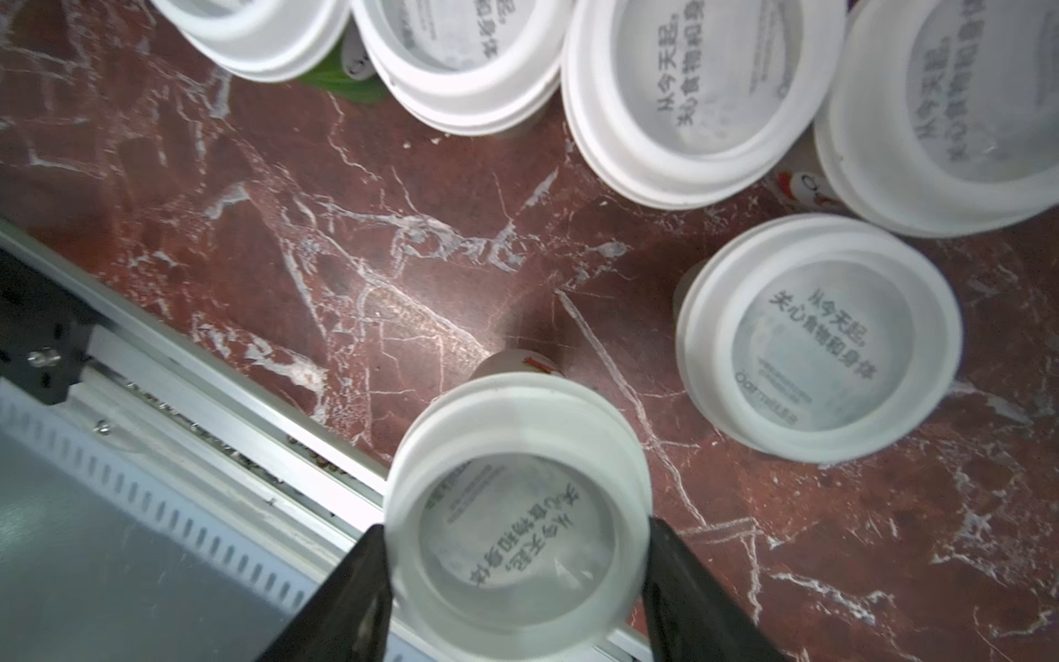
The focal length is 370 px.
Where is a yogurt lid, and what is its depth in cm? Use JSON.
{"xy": [696, 84], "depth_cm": 11.1}
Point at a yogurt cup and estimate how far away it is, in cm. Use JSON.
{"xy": [556, 585], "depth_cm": 9.8}
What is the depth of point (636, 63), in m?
0.108
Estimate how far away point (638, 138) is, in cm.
9.7
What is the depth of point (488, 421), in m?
0.084
